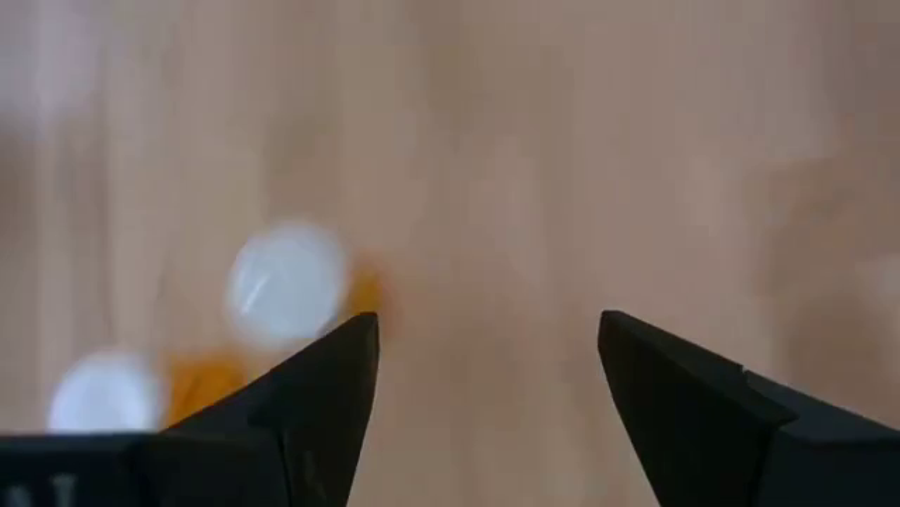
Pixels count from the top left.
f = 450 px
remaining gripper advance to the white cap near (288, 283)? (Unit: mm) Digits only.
62
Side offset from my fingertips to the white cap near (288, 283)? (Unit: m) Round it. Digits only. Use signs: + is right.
-0.07
